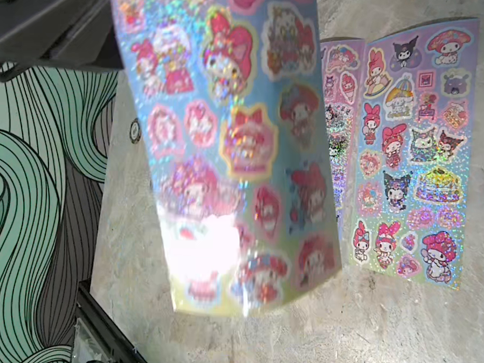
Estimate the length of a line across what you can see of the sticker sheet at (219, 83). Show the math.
Actual size ≈ 7.2 cm
Endpoints: (132, 91), (321, 75)
Size in the image = √((321 - 132)² + (91 - 75)²) = 190 px
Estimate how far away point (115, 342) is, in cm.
59.3
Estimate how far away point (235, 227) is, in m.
0.132
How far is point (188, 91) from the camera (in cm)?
13.0
